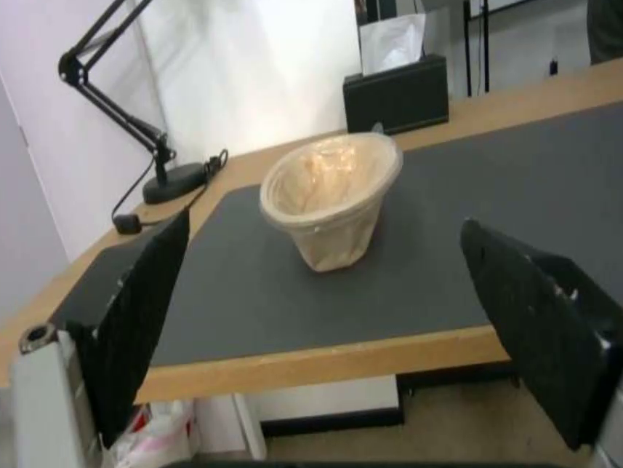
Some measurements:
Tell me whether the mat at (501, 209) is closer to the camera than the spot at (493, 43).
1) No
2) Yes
2
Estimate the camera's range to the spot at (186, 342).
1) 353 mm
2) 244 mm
1
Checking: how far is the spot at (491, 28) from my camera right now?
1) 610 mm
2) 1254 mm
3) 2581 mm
3
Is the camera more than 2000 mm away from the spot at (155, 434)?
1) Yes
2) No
2
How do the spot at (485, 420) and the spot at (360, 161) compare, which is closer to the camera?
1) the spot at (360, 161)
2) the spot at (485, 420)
1
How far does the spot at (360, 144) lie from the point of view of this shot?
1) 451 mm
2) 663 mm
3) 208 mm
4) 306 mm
1
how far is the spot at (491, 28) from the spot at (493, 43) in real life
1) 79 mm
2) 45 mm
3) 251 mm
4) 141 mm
1
